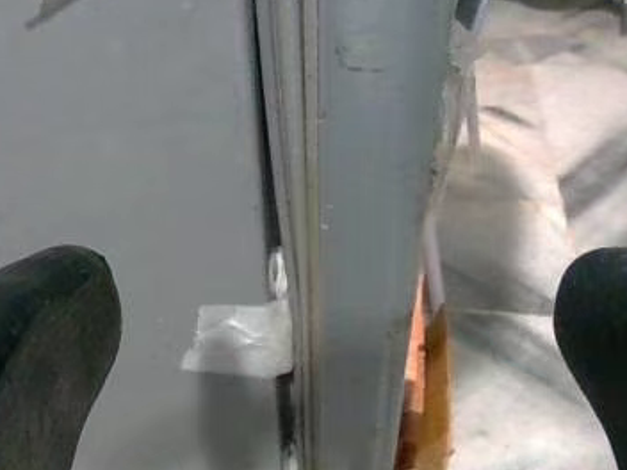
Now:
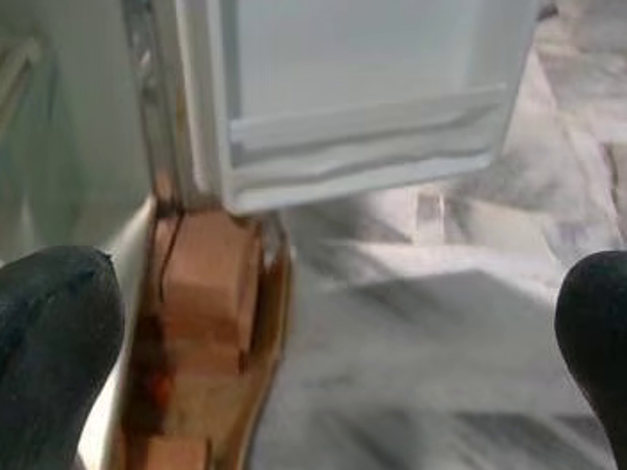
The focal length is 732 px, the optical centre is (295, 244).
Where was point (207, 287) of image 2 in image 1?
hidden
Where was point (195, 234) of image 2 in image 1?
hidden
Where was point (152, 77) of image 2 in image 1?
hidden
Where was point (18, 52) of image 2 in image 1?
hidden
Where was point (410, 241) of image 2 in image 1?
hidden
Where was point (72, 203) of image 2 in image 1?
hidden
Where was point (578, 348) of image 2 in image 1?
on the gripper
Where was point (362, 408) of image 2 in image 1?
out of view
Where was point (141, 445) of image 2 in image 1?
out of view
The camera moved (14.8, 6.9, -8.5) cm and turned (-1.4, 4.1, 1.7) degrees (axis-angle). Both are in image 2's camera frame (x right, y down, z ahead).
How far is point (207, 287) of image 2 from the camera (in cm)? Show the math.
In image 1: hidden, so can't triangulate
Depth by eye ≈ 87.6 cm
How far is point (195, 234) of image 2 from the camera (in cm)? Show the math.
In image 1: hidden, so can't triangulate
Depth by eye ≈ 92.9 cm
